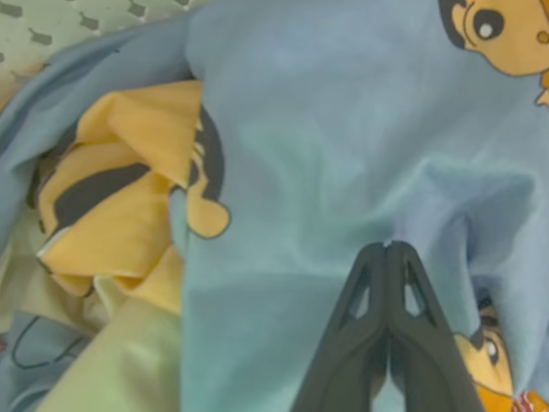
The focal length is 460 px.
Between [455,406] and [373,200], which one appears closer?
[455,406]

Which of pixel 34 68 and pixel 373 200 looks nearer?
pixel 373 200

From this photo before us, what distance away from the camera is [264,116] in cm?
9.4

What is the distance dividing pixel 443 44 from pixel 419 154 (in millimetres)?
25

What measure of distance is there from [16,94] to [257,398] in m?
0.09

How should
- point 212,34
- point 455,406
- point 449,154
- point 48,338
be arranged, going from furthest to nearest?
point 48,338 → point 212,34 → point 449,154 → point 455,406

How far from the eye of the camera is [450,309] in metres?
0.09

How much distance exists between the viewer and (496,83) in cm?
8.2

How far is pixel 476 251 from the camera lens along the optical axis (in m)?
0.08

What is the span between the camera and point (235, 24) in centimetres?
10.4

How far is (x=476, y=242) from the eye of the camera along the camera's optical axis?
0.08 m

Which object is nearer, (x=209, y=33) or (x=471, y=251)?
(x=471, y=251)

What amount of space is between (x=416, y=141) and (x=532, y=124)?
0.02m

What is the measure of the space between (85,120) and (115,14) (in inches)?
1.03

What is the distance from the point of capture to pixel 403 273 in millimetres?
81

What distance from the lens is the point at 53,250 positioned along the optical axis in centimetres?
11.3

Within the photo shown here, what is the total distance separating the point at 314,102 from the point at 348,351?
47mm

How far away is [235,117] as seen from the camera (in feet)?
0.32

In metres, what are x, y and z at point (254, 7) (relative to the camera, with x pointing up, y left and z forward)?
(0.044, 0.005, 0.104)

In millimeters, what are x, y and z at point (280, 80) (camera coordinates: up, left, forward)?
(25, -1, 95)

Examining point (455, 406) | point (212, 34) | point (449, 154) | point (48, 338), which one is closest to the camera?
point (455, 406)

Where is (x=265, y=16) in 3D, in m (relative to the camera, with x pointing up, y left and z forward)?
(0.041, 0.002, 0.101)
